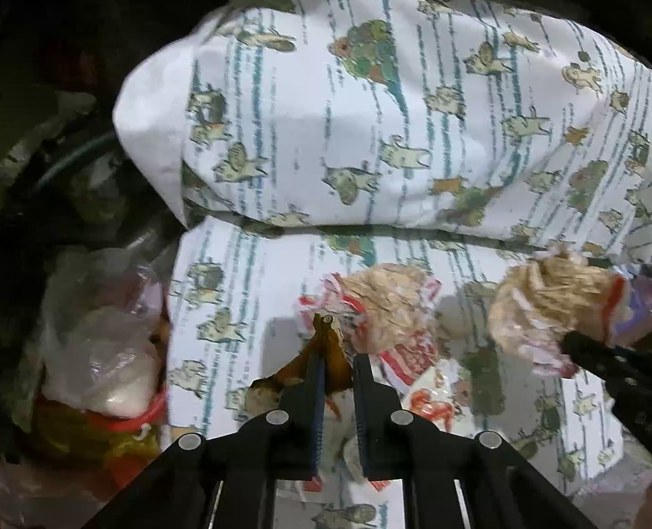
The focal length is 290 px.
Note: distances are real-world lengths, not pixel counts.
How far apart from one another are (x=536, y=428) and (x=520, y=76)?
0.35m

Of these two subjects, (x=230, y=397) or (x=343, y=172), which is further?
(x=343, y=172)

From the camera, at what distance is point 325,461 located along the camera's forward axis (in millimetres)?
196

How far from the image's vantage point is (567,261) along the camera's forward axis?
0.459 ft

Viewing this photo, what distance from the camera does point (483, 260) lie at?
1.084 ft

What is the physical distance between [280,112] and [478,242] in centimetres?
29.0

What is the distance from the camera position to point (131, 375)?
0.29 metres

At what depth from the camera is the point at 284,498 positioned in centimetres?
17.7

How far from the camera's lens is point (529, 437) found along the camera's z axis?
0.20m

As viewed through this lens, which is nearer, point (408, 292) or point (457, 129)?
point (408, 292)

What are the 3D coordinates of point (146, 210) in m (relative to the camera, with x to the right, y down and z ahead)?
(-0.255, -0.081, 0.347)

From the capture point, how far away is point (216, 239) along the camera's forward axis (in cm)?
32.7

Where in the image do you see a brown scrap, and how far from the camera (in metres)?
(322, 341), 0.126 metres

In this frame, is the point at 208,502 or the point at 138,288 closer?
the point at 208,502

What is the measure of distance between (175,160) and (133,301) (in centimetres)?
23.2

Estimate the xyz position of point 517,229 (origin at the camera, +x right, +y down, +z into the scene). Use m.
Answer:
(0.226, -0.046, 0.284)

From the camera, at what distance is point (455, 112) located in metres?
0.24

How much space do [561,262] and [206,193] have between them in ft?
1.07
